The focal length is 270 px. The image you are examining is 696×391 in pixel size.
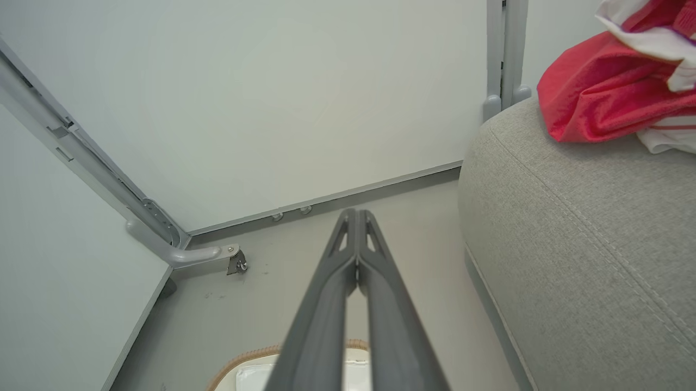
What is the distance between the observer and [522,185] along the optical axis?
0.288 meters

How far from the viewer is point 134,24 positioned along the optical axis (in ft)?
1.664

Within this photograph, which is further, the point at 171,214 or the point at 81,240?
the point at 171,214

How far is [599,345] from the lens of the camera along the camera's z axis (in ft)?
0.630

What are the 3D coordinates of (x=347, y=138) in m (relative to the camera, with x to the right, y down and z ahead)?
(0.000, -0.144, 0.685)

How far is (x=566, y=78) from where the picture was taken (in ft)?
0.855

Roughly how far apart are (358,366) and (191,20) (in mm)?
693

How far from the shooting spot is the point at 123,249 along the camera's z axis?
640 mm

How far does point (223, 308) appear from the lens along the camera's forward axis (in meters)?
0.700

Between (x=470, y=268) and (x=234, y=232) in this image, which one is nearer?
(x=470, y=268)

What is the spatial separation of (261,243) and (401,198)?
18.15 inches

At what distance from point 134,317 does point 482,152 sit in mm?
829

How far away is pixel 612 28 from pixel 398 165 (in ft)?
1.794

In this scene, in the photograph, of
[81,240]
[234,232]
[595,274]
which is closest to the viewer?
[595,274]

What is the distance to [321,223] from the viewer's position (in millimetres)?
832

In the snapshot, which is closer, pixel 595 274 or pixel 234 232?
pixel 595 274

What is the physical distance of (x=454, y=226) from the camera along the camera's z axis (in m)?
0.667

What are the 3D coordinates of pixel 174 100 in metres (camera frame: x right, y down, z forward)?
(-0.403, -0.220, 0.608)

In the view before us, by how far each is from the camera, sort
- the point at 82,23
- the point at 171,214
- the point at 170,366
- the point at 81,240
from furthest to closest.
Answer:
the point at 171,214 → the point at 170,366 → the point at 81,240 → the point at 82,23

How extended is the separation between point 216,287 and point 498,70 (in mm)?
924

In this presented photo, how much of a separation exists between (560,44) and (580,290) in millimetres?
597

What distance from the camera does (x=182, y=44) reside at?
53.7cm

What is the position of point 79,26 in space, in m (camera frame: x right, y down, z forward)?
(-0.540, -0.340, 0.498)
